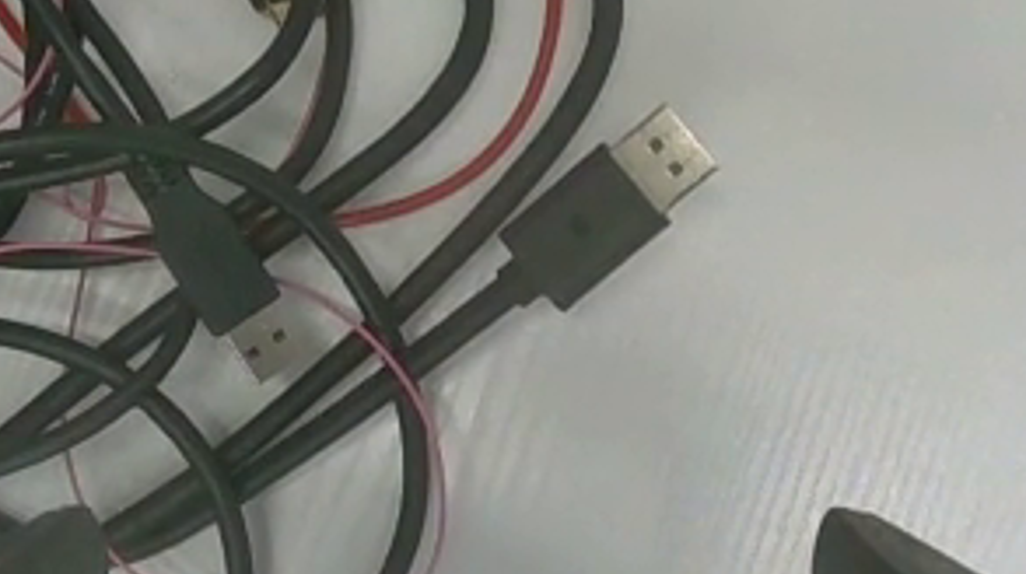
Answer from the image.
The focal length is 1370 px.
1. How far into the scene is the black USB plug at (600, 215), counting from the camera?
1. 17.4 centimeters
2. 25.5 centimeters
2.
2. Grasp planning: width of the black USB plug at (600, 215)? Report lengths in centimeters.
1.9 centimeters
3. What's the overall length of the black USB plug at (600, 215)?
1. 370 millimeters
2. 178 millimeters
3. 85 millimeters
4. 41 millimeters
4.
